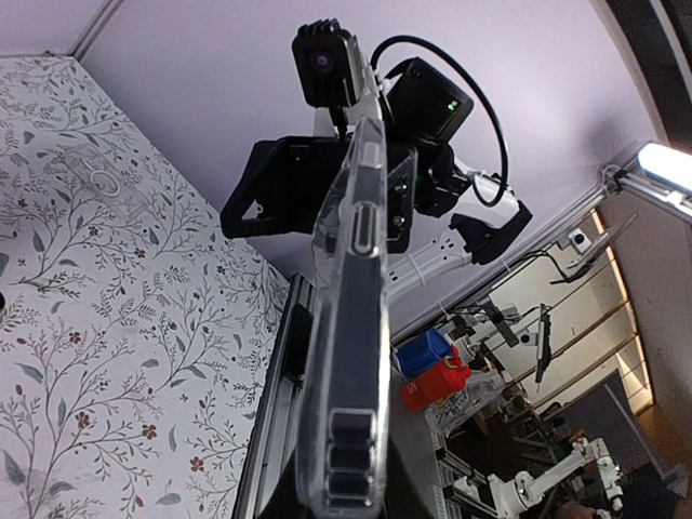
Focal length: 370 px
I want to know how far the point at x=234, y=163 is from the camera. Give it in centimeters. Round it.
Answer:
71 centimeters from the camera.
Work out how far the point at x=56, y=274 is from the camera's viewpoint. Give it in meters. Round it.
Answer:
It's about 0.32 meters away.
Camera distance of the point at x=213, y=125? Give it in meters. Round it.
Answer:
Estimated at 0.68 meters.
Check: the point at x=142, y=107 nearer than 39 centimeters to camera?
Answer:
No
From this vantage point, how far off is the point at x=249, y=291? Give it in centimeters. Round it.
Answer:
It's about 63 centimeters away.
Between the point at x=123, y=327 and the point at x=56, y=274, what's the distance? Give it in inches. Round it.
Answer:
The distance is about 4 inches.
